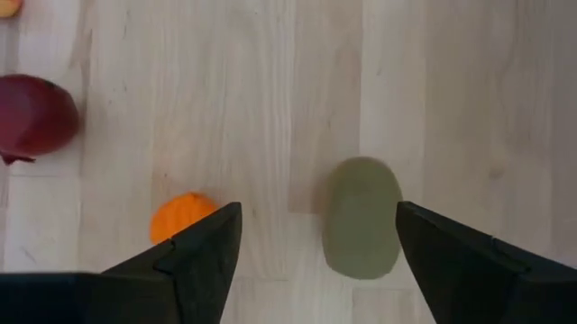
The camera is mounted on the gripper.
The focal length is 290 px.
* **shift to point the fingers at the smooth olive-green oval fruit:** right by 2.9 cm, down by 4.2 cm
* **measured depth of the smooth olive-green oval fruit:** 15.8 cm
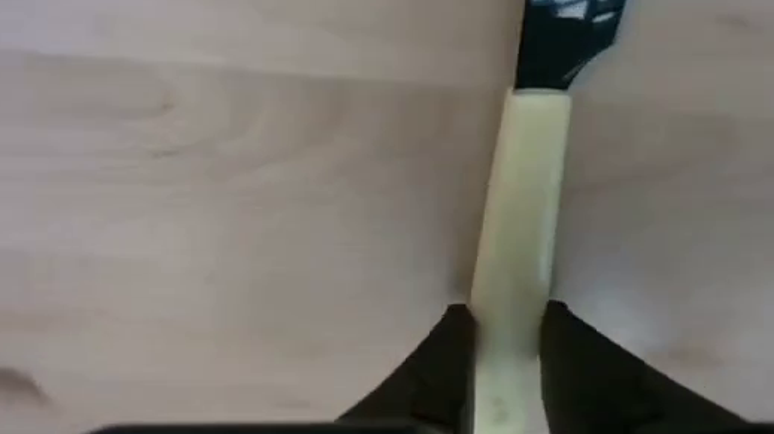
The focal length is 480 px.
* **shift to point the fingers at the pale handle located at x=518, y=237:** right by 0.2 cm, up by 2.3 cm
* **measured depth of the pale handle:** 9.4 cm
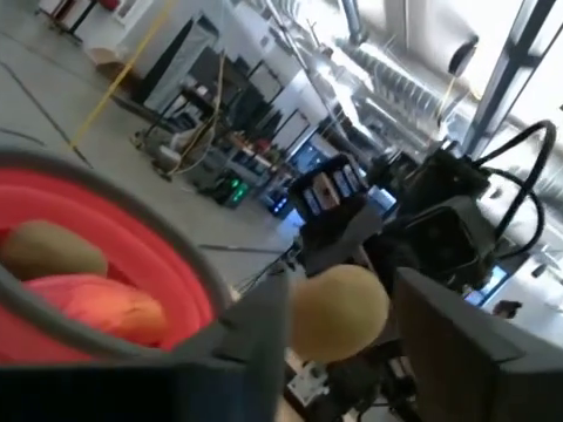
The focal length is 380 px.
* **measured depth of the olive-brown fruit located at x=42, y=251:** 24.8 cm
